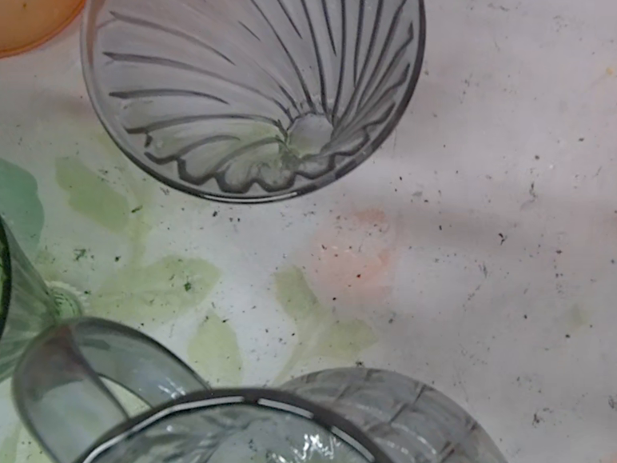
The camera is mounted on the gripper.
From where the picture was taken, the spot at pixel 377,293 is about 10 inches away.
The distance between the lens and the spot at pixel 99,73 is 8 inches.
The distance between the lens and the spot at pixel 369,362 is 9 inches.
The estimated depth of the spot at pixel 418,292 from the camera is 9 inches.
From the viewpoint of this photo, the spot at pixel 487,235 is 9 inches away.
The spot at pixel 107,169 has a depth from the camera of 12 inches.
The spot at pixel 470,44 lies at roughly 10 inches from the camera.
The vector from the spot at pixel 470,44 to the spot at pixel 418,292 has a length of 5 inches.
